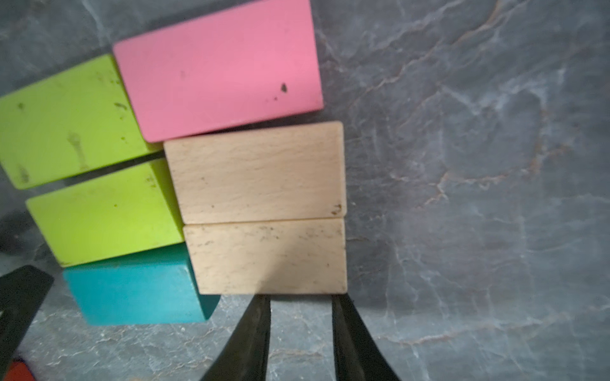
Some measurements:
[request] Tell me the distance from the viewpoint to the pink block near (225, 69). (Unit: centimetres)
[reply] around 6.3 centimetres
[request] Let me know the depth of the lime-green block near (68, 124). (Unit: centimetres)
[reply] around 7.3 centimetres
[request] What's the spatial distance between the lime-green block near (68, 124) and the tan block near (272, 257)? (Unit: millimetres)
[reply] around 82 millimetres
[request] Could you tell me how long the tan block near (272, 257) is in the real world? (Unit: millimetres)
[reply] around 59 millimetres
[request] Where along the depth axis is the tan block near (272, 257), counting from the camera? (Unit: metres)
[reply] around 0.078 metres
